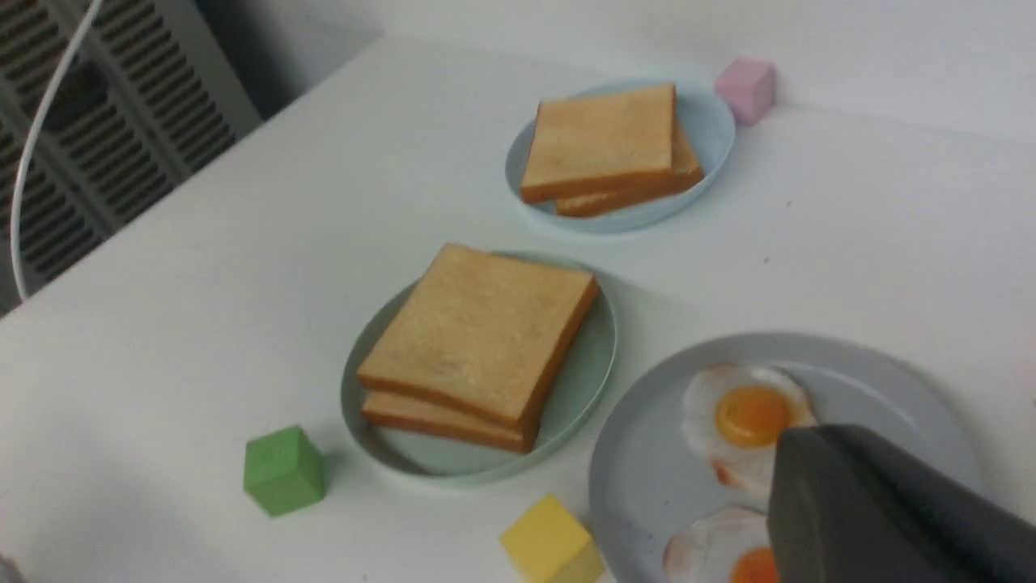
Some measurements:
To grasp the green block at (282, 456), the gripper must open about 47 mm.
The direct distance between the top slice at (602, 138) and the green block at (282, 456) works out to 328 mm.
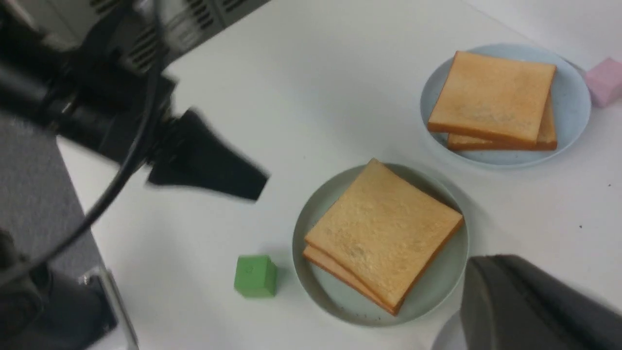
The direct distance between the top slice at (491, 102) and the green block at (255, 270) works out to 322 mm.
